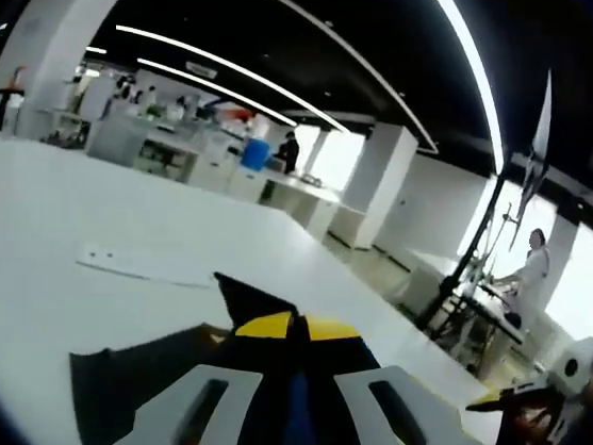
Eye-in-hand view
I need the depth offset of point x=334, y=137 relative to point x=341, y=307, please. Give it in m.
5.43 m
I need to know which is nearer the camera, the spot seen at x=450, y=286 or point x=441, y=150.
The spot seen at x=450, y=286
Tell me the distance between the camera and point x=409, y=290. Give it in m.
1.97 m
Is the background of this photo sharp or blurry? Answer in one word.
Blurry
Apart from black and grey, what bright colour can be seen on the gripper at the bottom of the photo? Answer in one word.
Yellow
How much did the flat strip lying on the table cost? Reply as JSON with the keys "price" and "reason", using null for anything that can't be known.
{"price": null, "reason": "The photo can't show what the strip cost."}
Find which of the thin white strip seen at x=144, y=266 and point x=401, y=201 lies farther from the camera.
Point x=401, y=201
